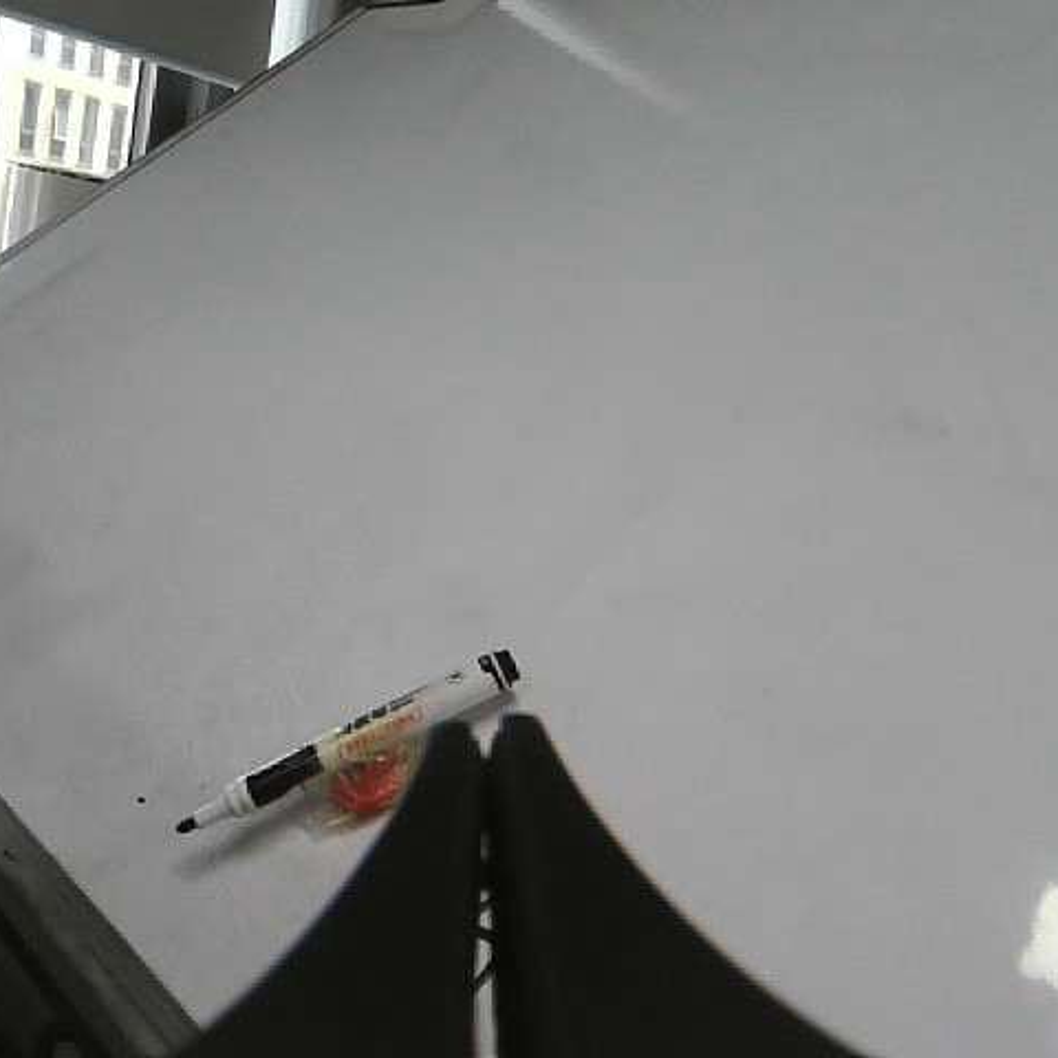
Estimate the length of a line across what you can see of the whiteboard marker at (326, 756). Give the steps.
True size: about 14.6 cm
Endpoints: (180, 830), (515, 662)
Size in the image = sqrt((515 - 180)^2 + (830 - 662)^2) = 375 px
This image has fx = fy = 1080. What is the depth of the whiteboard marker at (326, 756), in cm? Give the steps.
Distance from the camera = focal length * true size / size in the image = 1080 * 14.6 / 375 = 42.0 cm
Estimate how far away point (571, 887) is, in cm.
7.9
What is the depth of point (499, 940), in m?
0.09
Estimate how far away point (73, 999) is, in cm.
38.4
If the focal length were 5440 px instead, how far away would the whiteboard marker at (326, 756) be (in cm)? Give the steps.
Distance from the camera = focal length * true size / size in the image = 5440 * 14.6 / 375 = 211.8 cm
